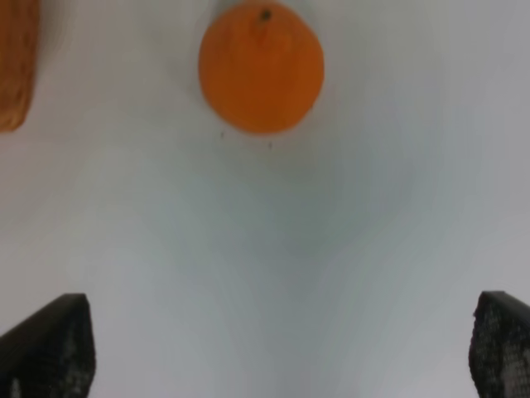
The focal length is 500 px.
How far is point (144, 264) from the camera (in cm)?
37.1
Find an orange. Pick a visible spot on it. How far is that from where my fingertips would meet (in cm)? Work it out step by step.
Where the fingertips would meet: pixel (277, 325), depth ≈ 12.0 cm
Orange: pixel (260, 55), depth ≈ 30.4 cm
Forward = object depth - fingertip depth = 30.4 - 12.0 = 18.4 cm
Right of the fingertips ≈ -0.6 cm
Down from the fingertips ≈ -11.6 cm
Distance = √(forward² + right² + down²) = √(18.4² + (-0.6)² + (-11.6)²) = 21.8 cm
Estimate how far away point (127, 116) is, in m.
0.380
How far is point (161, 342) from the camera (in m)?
0.366
